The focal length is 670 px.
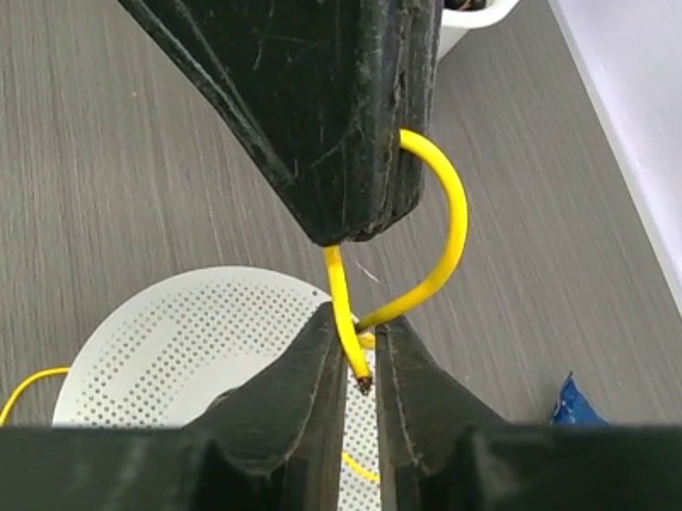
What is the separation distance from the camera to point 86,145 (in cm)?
47.3

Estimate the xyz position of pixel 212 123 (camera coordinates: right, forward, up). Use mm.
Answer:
(-99, 520, 102)

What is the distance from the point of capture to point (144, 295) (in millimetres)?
377

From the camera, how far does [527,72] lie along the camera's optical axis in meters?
0.696

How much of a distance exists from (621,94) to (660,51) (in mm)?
63

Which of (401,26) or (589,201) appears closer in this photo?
(401,26)

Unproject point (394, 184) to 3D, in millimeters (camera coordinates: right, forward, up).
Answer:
(9, 105, 11)

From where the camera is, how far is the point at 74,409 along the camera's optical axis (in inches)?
13.34

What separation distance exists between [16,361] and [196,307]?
115 millimetres

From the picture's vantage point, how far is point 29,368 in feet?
1.318

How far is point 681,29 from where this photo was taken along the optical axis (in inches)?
25.82

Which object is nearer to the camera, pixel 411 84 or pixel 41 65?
pixel 411 84

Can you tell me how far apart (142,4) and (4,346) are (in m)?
0.356

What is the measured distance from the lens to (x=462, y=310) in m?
0.537

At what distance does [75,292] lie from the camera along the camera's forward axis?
0.430 metres

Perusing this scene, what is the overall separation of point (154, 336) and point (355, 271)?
0.186 m

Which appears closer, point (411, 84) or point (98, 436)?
point (98, 436)

